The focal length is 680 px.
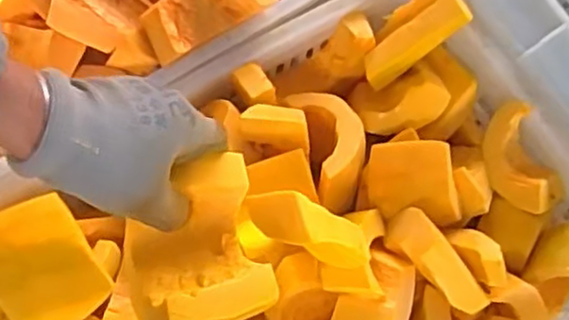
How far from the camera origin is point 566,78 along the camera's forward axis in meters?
0.596

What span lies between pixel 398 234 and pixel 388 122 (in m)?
0.107

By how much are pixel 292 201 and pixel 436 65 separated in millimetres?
247

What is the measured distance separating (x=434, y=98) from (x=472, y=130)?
7.4cm

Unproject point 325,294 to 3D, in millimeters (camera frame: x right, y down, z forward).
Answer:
(35, 116, 588)

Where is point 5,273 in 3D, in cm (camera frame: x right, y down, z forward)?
(-20.2, 8.2, 50.1)

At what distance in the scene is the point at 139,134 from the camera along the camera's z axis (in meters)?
0.390

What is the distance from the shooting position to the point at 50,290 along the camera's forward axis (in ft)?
1.645

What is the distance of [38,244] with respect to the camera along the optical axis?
0.502m

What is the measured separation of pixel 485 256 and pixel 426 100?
0.470 ft

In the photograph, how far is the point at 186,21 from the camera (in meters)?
0.580

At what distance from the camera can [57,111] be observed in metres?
0.371

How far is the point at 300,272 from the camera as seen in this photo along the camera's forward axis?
0.545 metres

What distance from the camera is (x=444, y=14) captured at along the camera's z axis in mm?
579

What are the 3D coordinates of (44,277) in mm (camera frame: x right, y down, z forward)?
(-173, 86, 501)

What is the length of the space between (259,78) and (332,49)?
8.7cm

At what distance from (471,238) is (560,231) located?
8.2 cm

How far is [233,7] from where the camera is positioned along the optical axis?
22.84 inches

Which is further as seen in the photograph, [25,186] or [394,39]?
[394,39]
